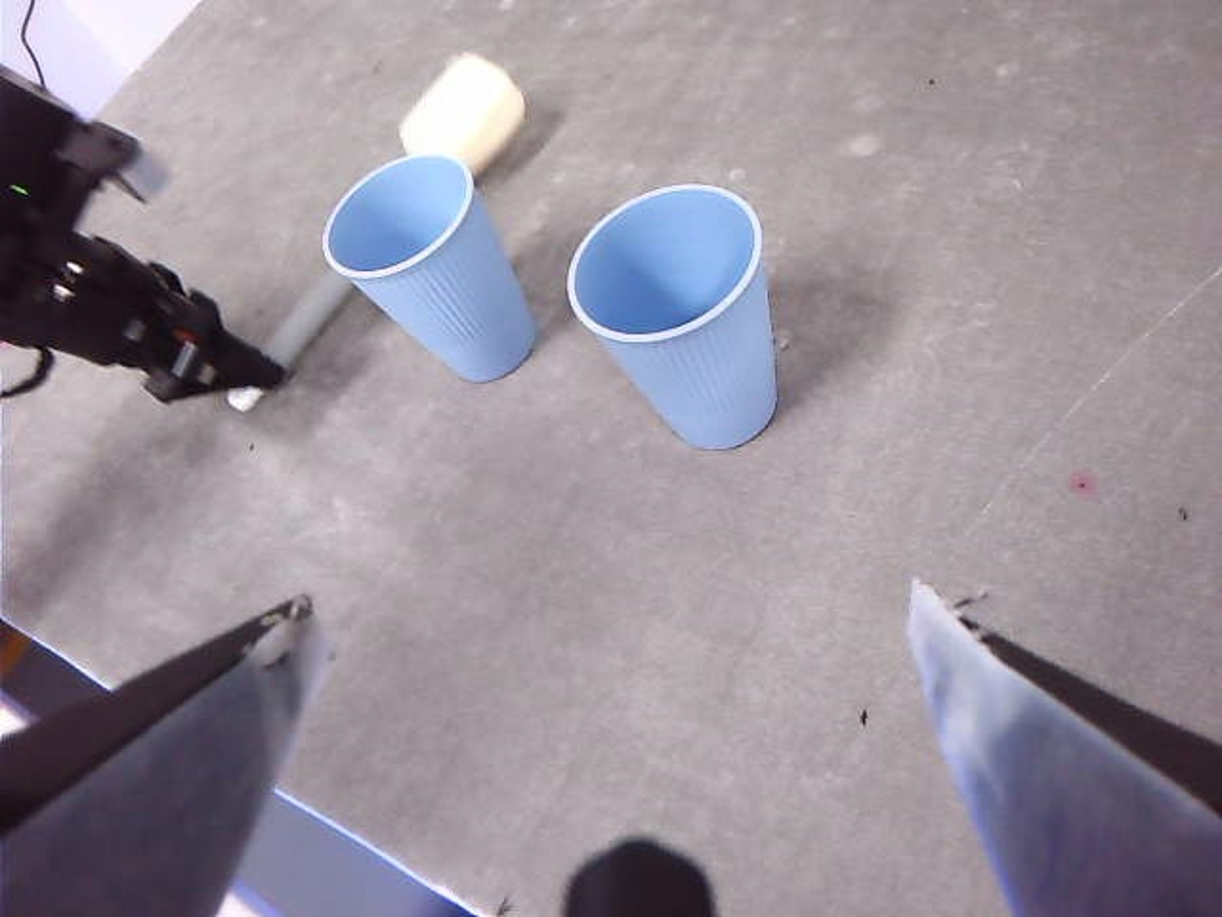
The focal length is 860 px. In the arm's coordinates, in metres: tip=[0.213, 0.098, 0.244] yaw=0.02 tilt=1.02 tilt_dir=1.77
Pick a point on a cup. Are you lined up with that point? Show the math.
Cup: at (409, 234)
Where the gripper would land if lowered vertically: (800, 884)
Offset right in the picture ~ -0.166 m
Offset up in the picture ~ 0.313 m
Picture right, in the arm's axes = (cos(yaw), sin(yaw)) = (cos(0.02), sin(0.02)) = (1.000, 0.020)
Picture up, in the arm's axes = (-sin(yaw), cos(yaw)) = (-0.020, 1.000)
Move = offset right * picture right + offset up * picture up = -0.166 * (1.000, 0.020) + 0.313 * (-0.020, 1.000) = (-0.172, 0.310) m
Goal = tip + move = (0.213, 0.098) + (-0.172, 0.310) = (0.041, 0.408) m
Length of the move = sqrt((-0.172)**2 + 0.310**2) = 0.355 m
Lined up (within 0.02 m)? 0.355 >= 0.02, so no
